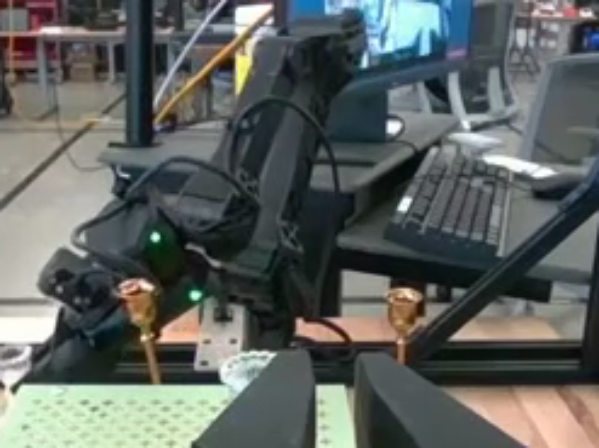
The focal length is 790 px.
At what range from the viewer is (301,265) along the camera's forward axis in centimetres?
77.4

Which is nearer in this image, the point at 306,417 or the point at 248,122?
the point at 306,417

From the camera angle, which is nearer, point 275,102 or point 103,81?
point 275,102

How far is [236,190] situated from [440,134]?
70.5 centimetres

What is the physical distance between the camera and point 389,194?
1.110 m

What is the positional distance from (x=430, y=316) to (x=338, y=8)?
417 mm

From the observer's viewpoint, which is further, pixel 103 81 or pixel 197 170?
pixel 103 81

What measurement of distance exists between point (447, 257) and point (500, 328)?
10.0 centimetres

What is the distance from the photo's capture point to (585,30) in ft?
12.513

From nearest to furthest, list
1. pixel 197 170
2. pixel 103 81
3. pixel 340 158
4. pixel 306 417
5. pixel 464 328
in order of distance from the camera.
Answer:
pixel 306 417, pixel 197 170, pixel 464 328, pixel 340 158, pixel 103 81

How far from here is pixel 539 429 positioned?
2.385 ft

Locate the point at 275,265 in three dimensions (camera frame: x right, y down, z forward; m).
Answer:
(-0.023, 0.038, 0.714)

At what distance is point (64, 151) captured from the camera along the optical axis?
404.7 centimetres

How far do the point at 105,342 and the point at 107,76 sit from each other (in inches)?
171.79

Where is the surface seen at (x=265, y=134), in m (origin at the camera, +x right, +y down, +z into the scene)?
(-0.031, -0.080, 0.712)

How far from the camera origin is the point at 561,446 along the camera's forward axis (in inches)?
27.57

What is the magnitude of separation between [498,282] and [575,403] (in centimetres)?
13.7

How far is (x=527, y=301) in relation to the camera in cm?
89.4

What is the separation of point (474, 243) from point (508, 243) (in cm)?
4.0

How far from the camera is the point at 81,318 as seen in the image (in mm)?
634

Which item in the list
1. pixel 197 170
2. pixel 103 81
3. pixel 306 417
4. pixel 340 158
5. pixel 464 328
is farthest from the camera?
pixel 103 81

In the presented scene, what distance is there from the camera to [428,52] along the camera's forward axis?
1269 millimetres

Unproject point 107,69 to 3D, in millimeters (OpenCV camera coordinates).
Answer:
(-1159, -934, 4720)
